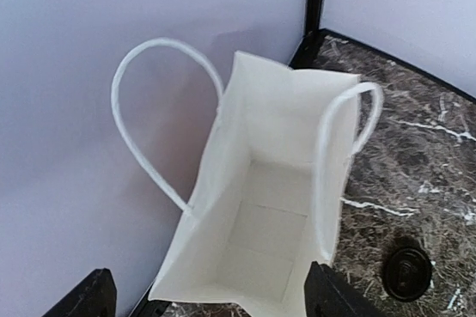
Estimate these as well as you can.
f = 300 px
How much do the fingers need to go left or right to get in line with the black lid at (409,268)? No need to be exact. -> Roughly 31 cm to the right.
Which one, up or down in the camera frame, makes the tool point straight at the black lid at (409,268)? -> Down, in the camera frame.
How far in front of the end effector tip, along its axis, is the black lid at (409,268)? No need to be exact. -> The black lid at (409,268) is 17 cm ahead.
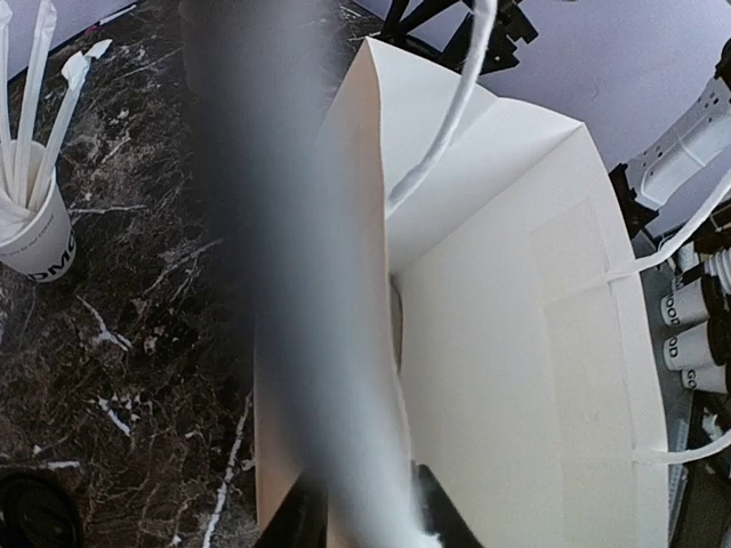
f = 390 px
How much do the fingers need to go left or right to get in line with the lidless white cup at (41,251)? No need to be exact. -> Roughly 24 cm to the left.
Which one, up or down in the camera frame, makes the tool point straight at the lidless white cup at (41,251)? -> Up, in the camera frame.
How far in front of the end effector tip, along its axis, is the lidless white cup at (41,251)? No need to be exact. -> The lidless white cup at (41,251) is 15 cm ahead.
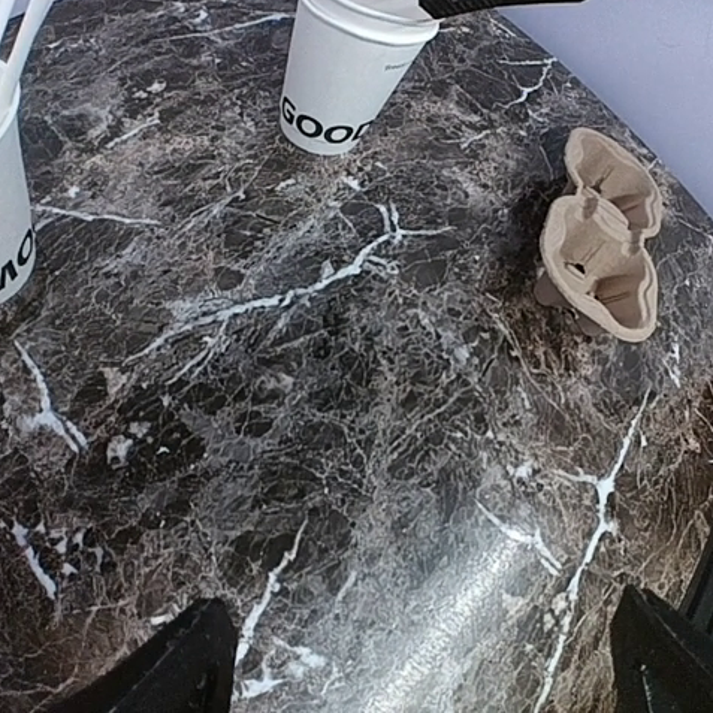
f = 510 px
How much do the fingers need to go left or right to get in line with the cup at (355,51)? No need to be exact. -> Roughly 4 cm to the left.
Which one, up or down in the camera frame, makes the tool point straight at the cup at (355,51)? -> Up, in the camera frame.
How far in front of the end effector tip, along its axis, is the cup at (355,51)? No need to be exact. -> The cup at (355,51) is 23 cm ahead.
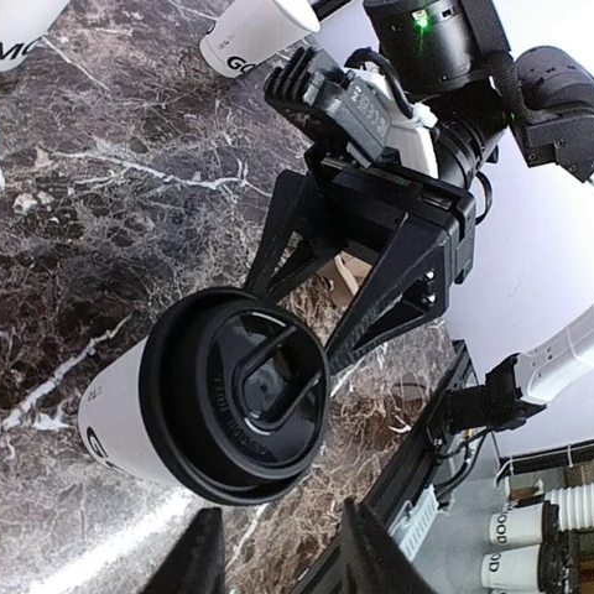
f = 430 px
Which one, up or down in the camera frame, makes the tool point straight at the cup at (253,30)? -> Up, in the camera frame.
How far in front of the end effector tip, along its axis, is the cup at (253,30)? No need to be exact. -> The cup at (253,30) is 38 cm ahead.
